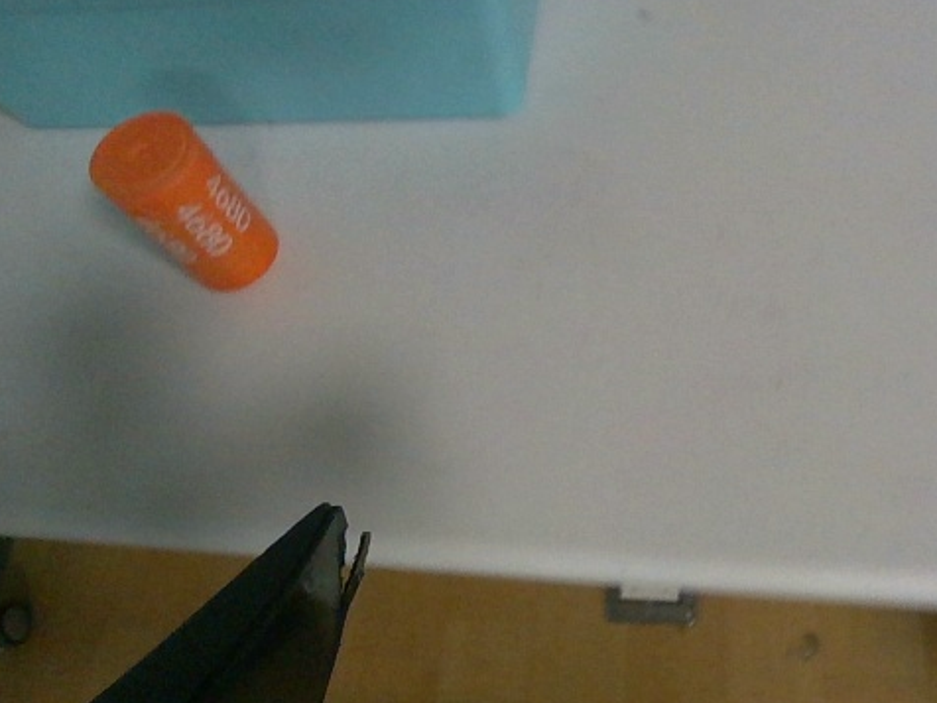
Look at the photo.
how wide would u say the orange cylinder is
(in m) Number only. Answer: 0.042
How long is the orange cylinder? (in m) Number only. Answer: 0.088
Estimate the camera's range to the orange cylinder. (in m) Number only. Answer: 0.320
